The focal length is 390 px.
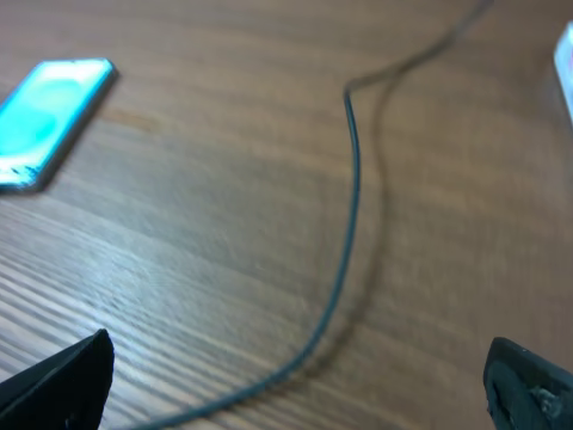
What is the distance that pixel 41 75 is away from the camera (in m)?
0.326

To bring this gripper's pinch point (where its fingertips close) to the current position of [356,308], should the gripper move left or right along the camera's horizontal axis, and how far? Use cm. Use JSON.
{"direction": "right", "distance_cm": 3.0}

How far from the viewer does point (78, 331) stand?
0.188 m

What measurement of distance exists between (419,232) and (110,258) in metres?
0.169

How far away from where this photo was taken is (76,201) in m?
0.243

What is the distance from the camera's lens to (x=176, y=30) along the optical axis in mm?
380

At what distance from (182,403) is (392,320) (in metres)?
0.099

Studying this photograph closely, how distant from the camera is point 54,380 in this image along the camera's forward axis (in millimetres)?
74

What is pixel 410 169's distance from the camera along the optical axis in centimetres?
23.9

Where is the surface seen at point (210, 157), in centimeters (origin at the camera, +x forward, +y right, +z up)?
(25.9, -5.0, 3.9)

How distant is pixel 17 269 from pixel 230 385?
0.453ft

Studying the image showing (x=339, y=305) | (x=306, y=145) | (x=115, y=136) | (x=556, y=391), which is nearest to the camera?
(x=556, y=391)

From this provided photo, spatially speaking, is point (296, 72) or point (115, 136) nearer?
point (115, 136)

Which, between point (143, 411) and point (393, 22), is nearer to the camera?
point (143, 411)

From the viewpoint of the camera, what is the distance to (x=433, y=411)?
0.503 feet

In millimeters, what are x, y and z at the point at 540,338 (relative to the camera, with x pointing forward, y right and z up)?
(167, 113, -55)

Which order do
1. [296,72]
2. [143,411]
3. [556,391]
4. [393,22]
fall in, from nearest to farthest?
[556,391]
[143,411]
[296,72]
[393,22]

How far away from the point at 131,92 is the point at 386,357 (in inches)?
10.86

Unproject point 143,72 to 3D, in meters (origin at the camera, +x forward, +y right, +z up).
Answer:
(0.333, -0.122, 0.122)

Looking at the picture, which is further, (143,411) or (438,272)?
(438,272)

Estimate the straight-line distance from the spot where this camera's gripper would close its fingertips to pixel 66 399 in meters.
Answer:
0.050

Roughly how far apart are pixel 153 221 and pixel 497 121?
0.236 m

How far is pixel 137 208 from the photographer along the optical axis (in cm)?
23.4

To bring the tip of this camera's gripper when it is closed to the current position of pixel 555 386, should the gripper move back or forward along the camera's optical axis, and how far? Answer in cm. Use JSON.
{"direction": "back", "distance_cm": 2.6}

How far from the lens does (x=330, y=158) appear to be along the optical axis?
25.0 centimetres

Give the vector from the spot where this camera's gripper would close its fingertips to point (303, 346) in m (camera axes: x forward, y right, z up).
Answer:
(0.079, 0.005, -0.025)
